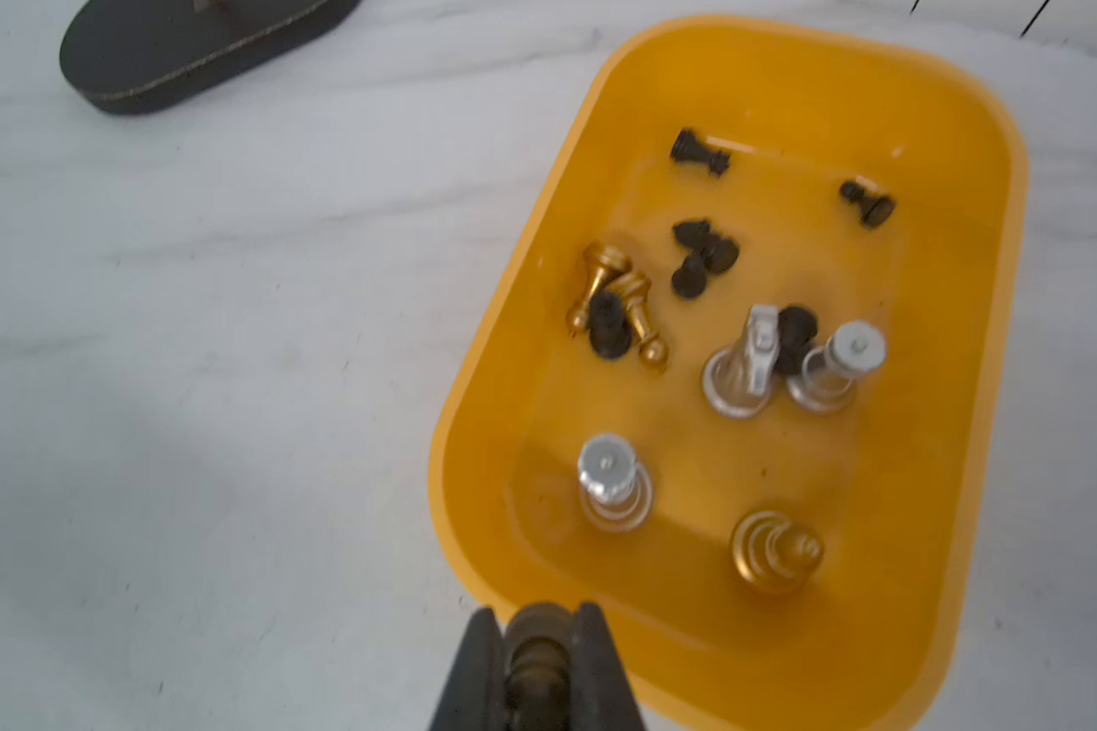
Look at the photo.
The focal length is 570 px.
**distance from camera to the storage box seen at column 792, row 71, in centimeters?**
25.5

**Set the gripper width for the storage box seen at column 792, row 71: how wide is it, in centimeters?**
16.9

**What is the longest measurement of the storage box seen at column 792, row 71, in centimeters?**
24.7

